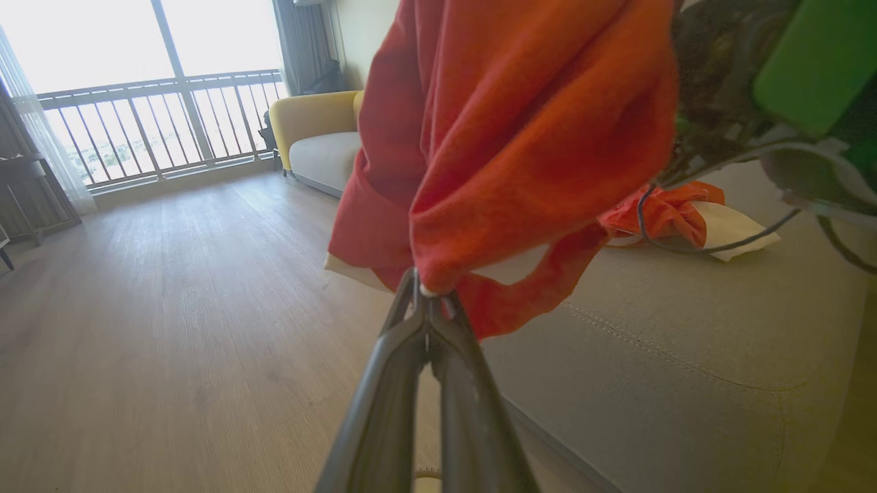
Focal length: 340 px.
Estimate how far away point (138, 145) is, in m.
2.672
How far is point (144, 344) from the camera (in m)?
1.022
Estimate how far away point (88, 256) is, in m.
1.754
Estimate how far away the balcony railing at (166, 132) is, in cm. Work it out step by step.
True size ≈ 74.2 cm
Endpoints: (160, 80), (171, 171)
Size in the image = √((171 − 160)² + (171 − 80)²) = 92 px
Distance from the camera = focal length × true size ÷ size in the image = 340 × 74.2 ÷ 92 = 274.2 cm
